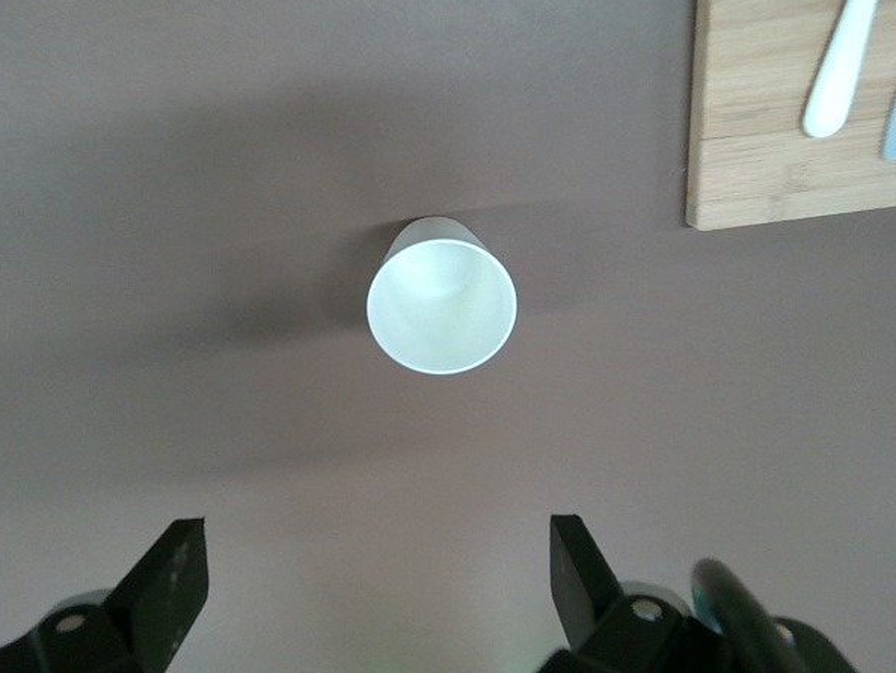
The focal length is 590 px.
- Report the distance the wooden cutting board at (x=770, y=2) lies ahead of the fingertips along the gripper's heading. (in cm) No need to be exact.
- Looks like 16 cm.
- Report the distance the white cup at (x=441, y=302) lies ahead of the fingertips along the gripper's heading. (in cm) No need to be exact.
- Looks like 22 cm.
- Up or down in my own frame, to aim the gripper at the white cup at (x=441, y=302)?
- Move the gripper up.
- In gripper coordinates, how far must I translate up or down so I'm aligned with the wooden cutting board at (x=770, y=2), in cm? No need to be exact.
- The gripper should go 21 cm up.
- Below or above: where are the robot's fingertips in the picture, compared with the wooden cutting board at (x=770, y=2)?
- In the picture, the robot's fingertips are below the wooden cutting board at (x=770, y=2).
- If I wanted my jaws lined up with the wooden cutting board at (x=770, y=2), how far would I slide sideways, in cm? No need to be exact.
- 20 cm to the right, roughly.
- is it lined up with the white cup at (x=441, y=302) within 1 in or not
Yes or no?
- no
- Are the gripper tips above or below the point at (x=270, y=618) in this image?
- The gripper tips appear above the point at (x=270, y=618) in the image.
